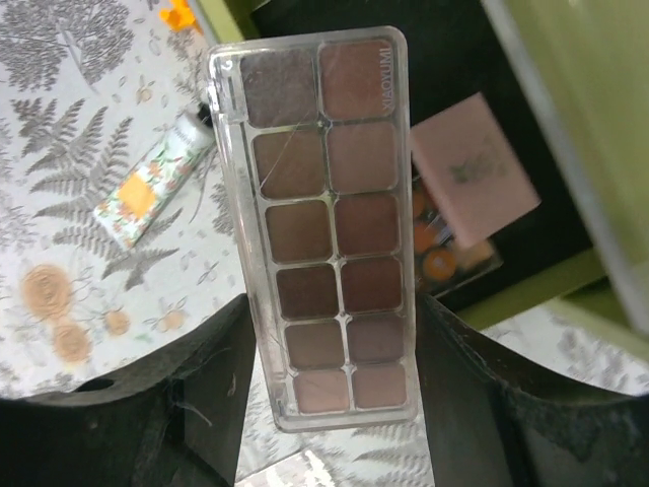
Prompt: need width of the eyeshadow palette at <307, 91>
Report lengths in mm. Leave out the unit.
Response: 52

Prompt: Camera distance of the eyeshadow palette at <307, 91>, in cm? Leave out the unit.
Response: 11.5

